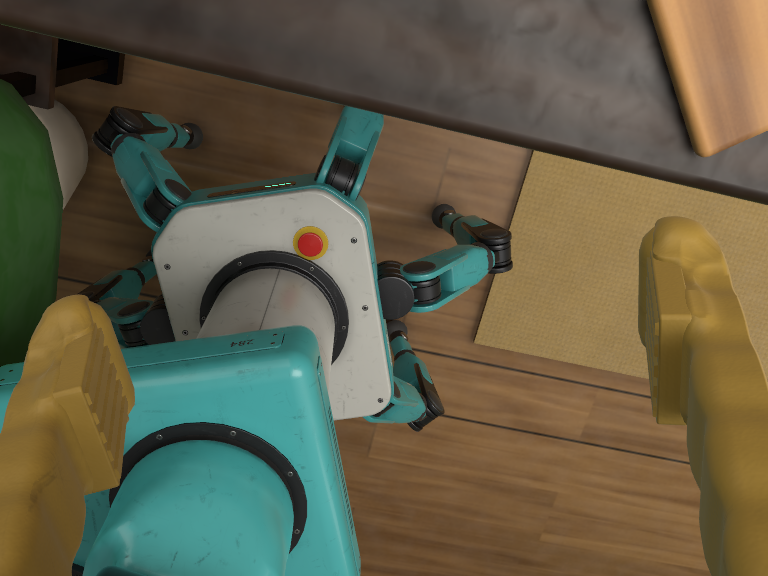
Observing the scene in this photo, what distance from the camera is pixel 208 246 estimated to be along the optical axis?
0.970 m

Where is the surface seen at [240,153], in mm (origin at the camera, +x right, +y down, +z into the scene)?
(-266, -249, 1338)

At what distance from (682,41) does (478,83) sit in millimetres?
120

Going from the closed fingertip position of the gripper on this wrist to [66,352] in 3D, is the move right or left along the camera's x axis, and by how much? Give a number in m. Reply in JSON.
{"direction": "left", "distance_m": 0.066}

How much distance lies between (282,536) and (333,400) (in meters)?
0.512

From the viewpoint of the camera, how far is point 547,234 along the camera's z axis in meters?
1.390

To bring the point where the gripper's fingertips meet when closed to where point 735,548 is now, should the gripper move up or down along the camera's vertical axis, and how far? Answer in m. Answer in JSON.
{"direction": "down", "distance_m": 0.025}

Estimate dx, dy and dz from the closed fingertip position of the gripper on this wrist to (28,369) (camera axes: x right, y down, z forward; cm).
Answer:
(-7.4, 1.1, -2.2)

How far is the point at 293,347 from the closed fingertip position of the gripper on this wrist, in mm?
415

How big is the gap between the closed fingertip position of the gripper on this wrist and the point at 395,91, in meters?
0.299

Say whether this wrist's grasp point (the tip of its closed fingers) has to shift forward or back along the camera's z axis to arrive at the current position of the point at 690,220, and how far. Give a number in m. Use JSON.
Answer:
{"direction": "back", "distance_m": 0.019}

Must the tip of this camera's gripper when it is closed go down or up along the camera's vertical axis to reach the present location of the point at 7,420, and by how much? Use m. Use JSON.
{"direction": "down", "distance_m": 0.019}

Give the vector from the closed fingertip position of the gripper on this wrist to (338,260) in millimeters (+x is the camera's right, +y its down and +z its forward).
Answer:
(-60, -44, 804)

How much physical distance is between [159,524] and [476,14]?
401 millimetres

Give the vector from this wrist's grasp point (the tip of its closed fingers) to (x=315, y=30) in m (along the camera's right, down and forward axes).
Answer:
(-0.039, -0.161, 0.255)

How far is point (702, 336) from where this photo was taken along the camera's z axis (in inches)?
5.10

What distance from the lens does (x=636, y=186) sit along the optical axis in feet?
4.453

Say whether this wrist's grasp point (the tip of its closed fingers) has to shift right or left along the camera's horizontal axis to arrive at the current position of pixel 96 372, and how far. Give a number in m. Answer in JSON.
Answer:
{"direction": "left", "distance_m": 0.058}

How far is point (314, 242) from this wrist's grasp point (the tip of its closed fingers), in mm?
791

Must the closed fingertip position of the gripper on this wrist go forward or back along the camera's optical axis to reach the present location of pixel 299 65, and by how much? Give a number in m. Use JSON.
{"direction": "forward", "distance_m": 0.263}
